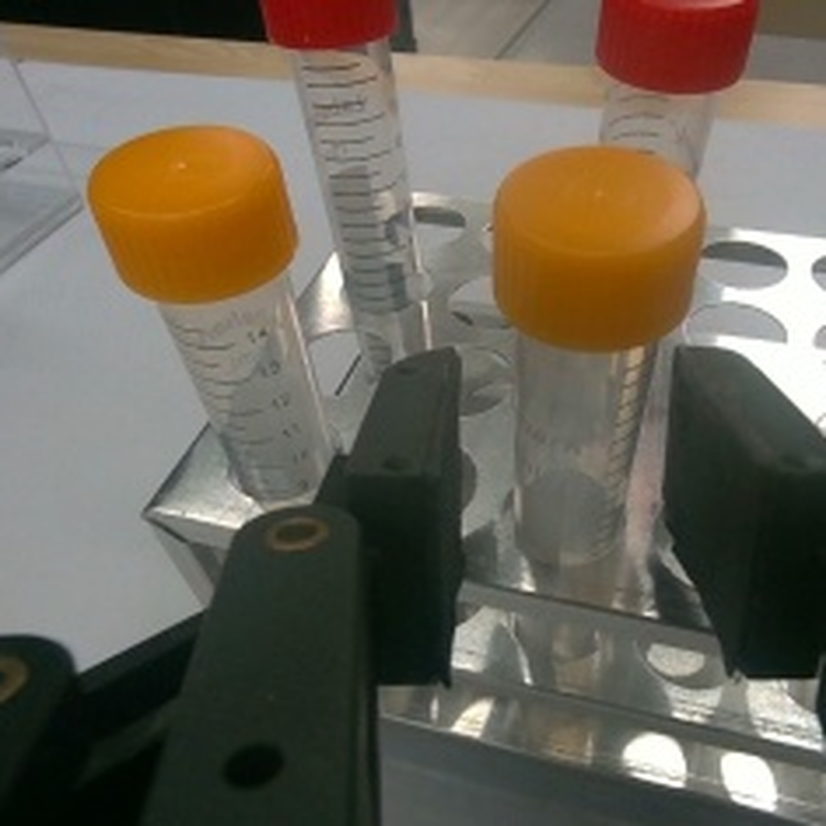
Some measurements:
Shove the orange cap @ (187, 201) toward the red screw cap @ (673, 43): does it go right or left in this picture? right
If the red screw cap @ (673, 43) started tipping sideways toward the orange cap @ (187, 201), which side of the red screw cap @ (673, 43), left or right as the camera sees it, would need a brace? left
